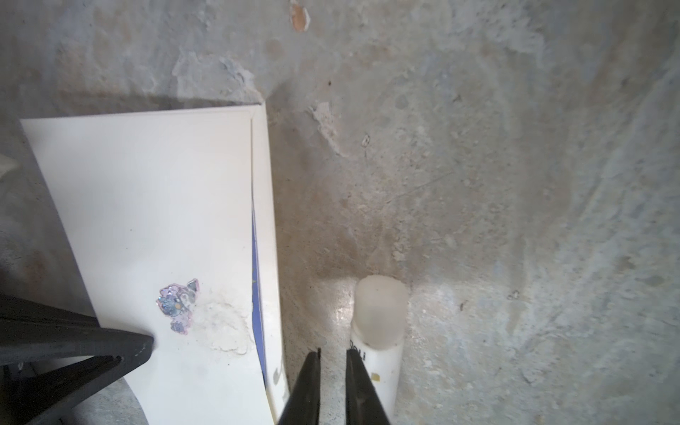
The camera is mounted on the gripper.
camera-to-spot at [322, 176] distance (metres):
0.113
the spot at [322, 176] to the spot at [567, 375] dist (metres):
0.150
farther one between the spot at [525, 402] and the spot at [200, 409]:
spot at [200, 409]
the spot at [76, 227] depth value (metres):
0.146
the spot at [585, 58] distance from the spot at [525, 402] (metres):
0.147
dist the spot at [200, 409] to the spot at [473, 392] (metres):
0.175
the spot at [585, 58] range from camera (metres):
0.086
